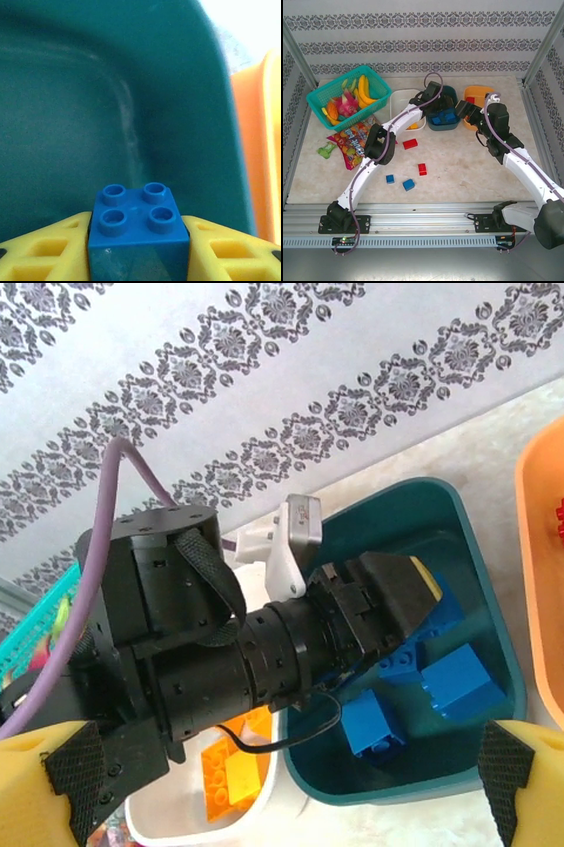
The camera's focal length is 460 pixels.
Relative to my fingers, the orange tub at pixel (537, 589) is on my right.
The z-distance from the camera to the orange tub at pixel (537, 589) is 27.5 cm.
